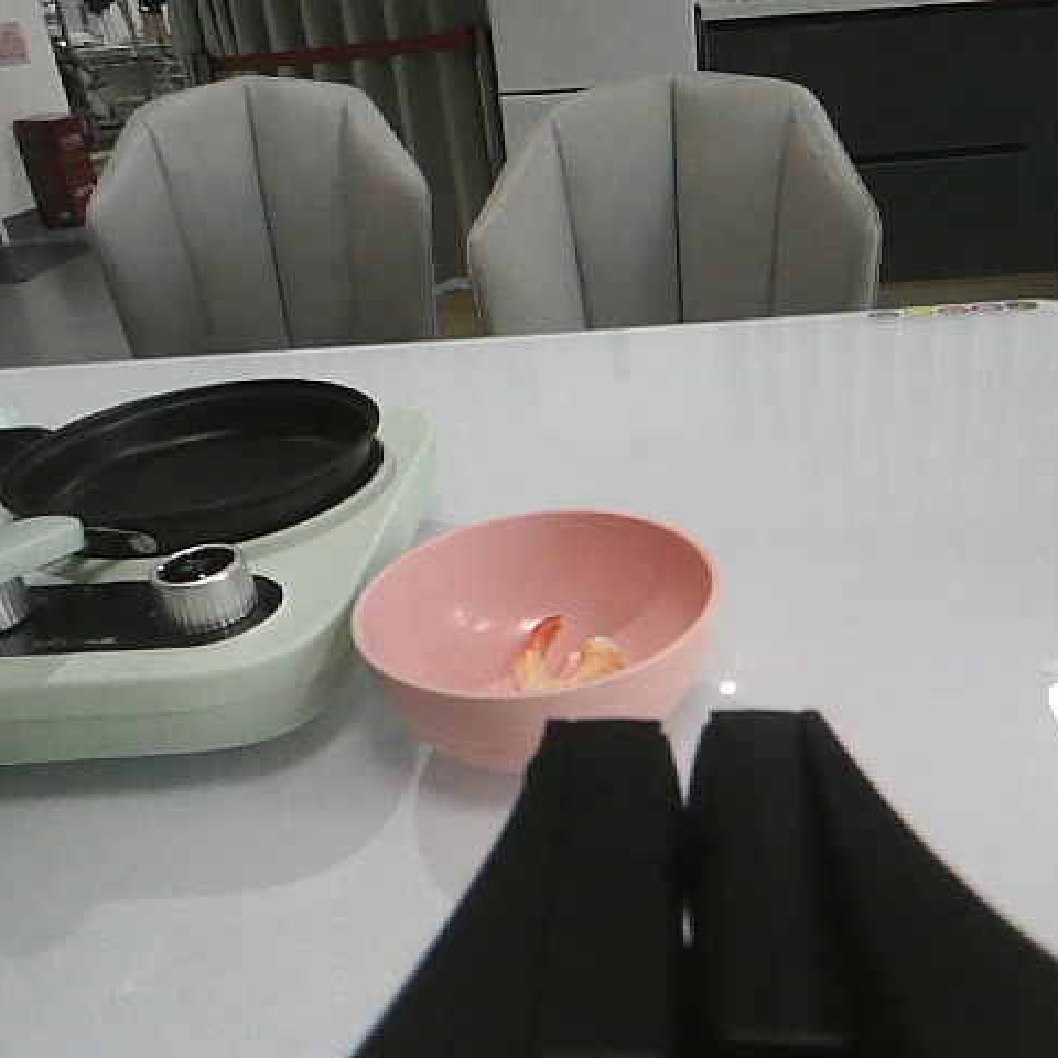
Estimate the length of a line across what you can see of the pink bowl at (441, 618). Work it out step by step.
Real size ~ 12.6 cm
Edge pixels: (383, 687), (712, 568)
Size in the image = sqrt((712 - 383)**2 + (687 - 568)**2) = 350 px
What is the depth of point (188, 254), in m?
1.658
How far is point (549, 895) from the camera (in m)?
0.083
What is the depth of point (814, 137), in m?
1.239
